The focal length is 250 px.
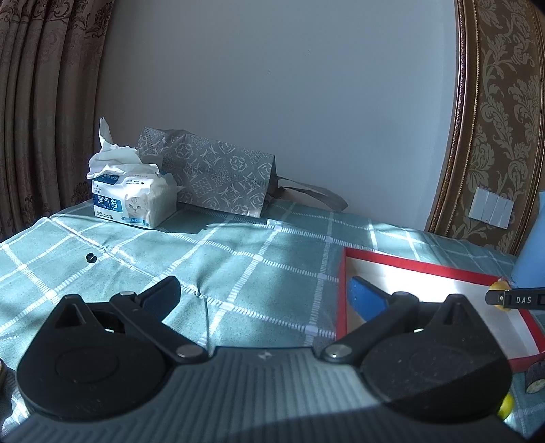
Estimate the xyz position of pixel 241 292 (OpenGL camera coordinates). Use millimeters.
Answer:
(-26, -85, -276)

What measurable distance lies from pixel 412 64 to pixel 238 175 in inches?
22.75

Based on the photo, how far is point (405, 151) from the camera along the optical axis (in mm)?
613

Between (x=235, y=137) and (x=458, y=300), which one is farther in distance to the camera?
(x=235, y=137)

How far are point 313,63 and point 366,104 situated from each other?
18.6cm

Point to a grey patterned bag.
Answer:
(218, 177)

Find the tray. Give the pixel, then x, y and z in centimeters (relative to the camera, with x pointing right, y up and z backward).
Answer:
[408, 264], at (21.2, -7.0, -32.6)

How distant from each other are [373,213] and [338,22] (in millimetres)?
573

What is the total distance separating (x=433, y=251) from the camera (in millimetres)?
438

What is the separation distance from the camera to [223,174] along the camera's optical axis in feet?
1.521

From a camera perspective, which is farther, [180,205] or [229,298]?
[180,205]

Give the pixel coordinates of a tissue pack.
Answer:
(133, 201)

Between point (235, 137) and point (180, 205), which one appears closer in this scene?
point (180, 205)

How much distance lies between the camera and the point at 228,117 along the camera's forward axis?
0.725 m

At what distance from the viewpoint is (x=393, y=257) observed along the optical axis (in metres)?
0.331

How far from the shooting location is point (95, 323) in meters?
0.063

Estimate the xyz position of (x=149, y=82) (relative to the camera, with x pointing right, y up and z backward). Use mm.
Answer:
(-413, 479, -749)

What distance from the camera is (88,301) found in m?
0.212

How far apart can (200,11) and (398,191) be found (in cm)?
85.4

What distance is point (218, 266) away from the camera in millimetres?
316
